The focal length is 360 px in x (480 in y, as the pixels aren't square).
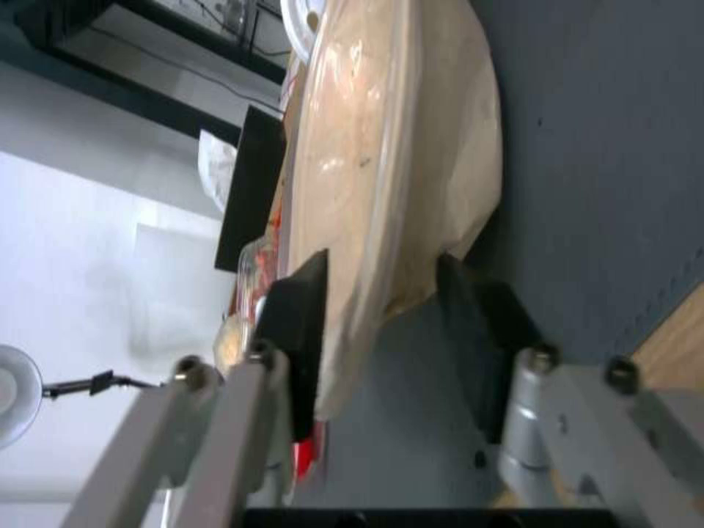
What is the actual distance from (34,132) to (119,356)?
1.421 ft

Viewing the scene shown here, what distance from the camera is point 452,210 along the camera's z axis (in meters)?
0.14

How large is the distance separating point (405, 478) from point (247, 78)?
1.19 m

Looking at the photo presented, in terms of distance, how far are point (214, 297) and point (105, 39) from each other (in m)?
0.55

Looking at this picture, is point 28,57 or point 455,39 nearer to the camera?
point 455,39

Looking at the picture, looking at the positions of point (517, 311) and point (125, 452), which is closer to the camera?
point (125, 452)

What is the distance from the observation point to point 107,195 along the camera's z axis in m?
0.70

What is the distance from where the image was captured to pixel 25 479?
38.10 inches

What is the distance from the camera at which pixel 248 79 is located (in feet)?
3.85

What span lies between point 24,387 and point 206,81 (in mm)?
705

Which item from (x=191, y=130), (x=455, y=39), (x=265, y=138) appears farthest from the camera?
(x=191, y=130)

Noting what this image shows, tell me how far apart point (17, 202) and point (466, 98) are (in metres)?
0.87

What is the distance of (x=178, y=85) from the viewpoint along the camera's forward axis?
92.1 cm

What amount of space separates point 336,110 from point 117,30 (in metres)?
1.02

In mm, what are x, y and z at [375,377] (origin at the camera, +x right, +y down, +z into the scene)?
(14, 55, 228)

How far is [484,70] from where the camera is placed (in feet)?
0.46

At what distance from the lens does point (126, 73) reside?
0.83 metres

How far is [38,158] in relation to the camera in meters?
0.66

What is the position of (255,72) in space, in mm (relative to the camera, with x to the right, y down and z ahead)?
(-338, -494, 1231)

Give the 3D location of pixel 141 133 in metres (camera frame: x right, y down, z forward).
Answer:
(-0.502, -0.230, 0.839)

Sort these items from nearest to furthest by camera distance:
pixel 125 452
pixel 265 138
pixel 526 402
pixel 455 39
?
pixel 125 452, pixel 526 402, pixel 455 39, pixel 265 138

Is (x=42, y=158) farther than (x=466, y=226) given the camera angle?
Yes

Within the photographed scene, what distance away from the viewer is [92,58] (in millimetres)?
799
